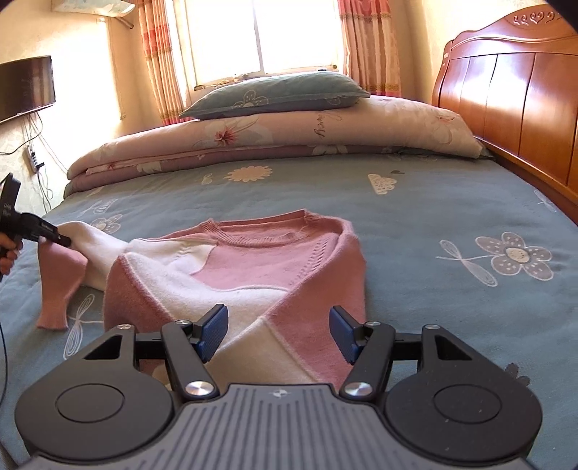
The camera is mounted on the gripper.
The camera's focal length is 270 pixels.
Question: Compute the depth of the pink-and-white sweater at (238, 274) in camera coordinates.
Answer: The pink-and-white sweater at (238, 274) lies at roughly 37.0 cm from the camera.

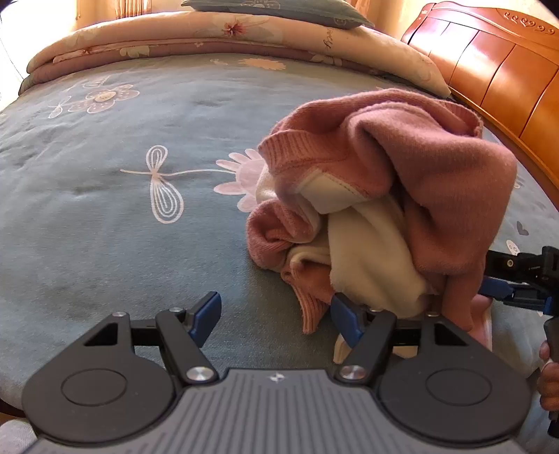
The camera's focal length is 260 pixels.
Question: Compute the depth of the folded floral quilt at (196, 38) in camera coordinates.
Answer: The folded floral quilt at (196, 38) lies at roughly 70.4 cm from the camera.

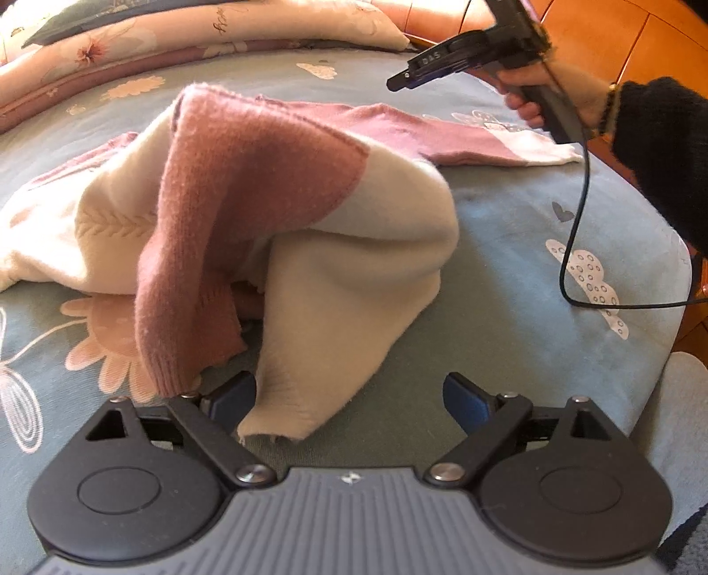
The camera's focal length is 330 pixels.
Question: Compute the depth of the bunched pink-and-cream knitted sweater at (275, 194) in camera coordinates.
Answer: The bunched pink-and-cream knitted sweater at (275, 194) lies at roughly 11.3 cm from the camera.

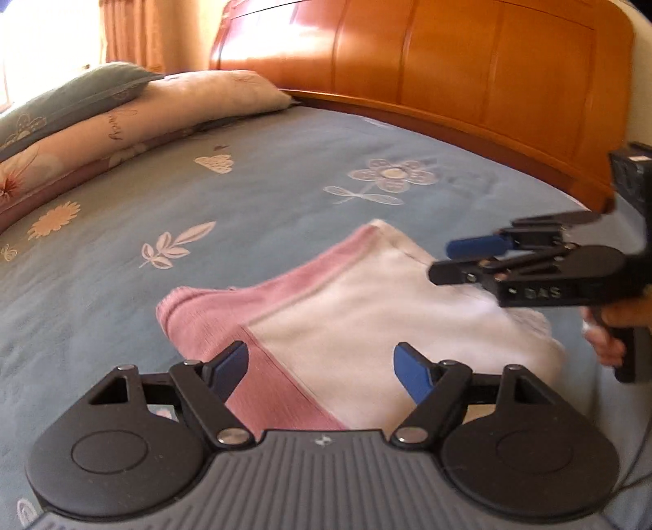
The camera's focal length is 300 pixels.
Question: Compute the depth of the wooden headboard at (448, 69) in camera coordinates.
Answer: The wooden headboard at (448, 69) lies at roughly 58.9 cm from the camera.

